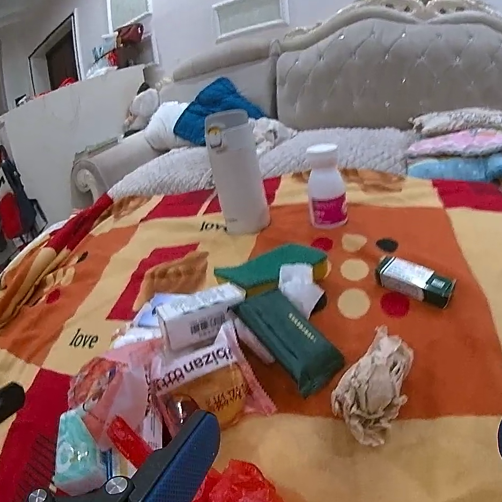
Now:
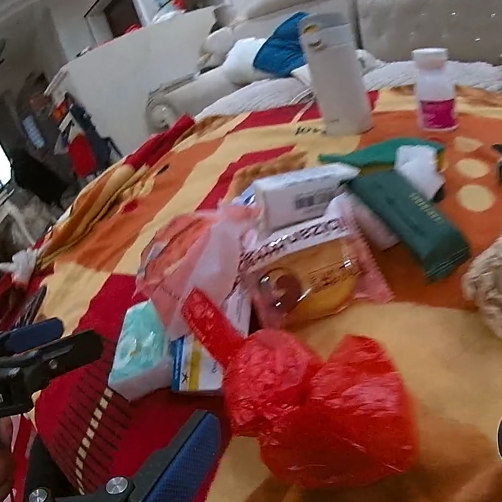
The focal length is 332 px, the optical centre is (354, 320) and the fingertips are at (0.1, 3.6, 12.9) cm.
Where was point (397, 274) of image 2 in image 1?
[279, 388]
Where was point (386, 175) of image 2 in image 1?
[270, 295]
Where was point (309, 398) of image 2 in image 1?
out of view
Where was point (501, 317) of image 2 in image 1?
[361, 429]
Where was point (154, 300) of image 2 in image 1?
[84, 419]
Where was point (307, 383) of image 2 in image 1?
[207, 495]
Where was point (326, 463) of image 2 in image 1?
out of view
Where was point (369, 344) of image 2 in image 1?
[247, 468]
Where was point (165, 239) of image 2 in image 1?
[86, 370]
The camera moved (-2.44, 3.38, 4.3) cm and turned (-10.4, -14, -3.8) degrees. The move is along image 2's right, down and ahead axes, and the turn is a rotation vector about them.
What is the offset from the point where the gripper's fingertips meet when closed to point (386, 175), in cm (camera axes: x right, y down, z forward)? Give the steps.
In image 1: (270, 295)
Lens distortion: too large to triangulate
Estimated depth ≈ 21.8 cm
Right of the camera ≈ 2.3 cm
Down from the camera ≈ -10.2 cm
Offset = (right, down, depth) − fingertips = (2.3, -10.2, 21.8) − (0.1, 3.6, 12.9) = (2.2, -13.8, 8.9) cm
Between the fingers? no
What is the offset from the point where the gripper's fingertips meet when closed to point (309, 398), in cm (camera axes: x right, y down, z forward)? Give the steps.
In image 1: out of view, so can't triangulate
Estimated depth ≈ 11.9 cm
Right of the camera = (x − centre x) × depth / focal length = (309 − 354) × 11.9 / 332 = -1.6 cm
Down from the camera = (y − centre y) × depth / focal length = (398 − 320) × 11.9 / 332 = 2.8 cm
Offset = (right, down, depth) − fingertips = (-1.6, 2.8, 11.9) − (0.1, 3.6, 12.9) = (-1.7, -0.8, -1.0) cm
Between the fingers? maybe
